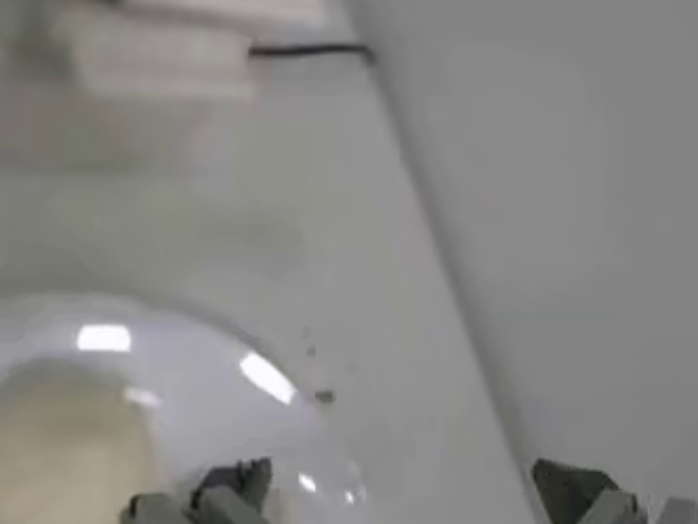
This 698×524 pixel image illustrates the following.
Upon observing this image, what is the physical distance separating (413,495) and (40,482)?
0.706 feet

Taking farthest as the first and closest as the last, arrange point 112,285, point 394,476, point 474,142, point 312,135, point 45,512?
point 474,142
point 312,135
point 394,476
point 112,285
point 45,512

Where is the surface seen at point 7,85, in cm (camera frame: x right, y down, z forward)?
(-17.7, -9.1, 37.0)

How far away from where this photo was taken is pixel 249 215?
0.425 m

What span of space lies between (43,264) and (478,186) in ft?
1.074

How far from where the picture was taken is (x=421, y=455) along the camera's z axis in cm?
43.3

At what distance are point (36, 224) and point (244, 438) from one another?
0.153 meters

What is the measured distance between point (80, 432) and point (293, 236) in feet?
0.573

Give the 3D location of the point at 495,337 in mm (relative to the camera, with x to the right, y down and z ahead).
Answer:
(109, 57, 507)

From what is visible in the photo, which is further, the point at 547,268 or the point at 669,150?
the point at 547,268

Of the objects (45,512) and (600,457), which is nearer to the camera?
(45,512)

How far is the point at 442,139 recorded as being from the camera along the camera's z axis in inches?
21.53

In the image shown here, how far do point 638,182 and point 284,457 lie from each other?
0.292 m

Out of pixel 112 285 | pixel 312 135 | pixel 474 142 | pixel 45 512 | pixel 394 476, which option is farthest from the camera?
pixel 474 142

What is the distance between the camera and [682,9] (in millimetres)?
423

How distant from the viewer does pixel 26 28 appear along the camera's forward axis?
1.254 ft

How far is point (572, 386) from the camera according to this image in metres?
0.503

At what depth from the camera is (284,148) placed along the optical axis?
458 mm

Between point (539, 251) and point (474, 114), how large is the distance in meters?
0.122

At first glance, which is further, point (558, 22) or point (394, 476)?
point (558, 22)

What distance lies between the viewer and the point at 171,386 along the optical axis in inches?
14.02

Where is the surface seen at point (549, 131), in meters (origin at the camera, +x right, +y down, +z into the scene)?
(0.147, -0.095, 0.505)

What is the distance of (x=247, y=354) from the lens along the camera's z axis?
38.4 centimetres
